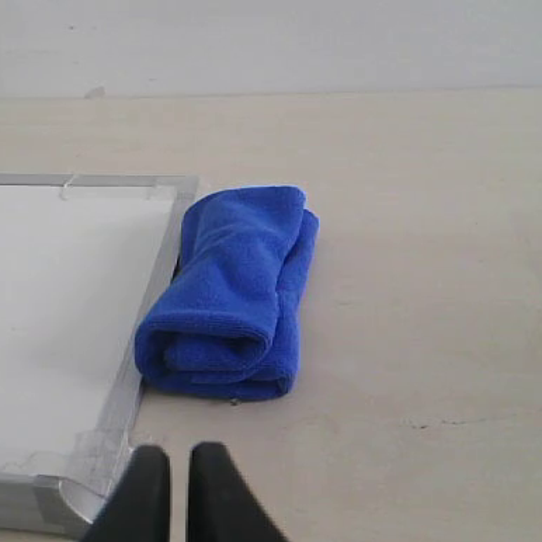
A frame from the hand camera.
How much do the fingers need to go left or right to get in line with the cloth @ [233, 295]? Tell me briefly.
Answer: Something like 1 inch to the right.
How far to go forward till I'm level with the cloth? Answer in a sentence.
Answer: It's 9 inches.
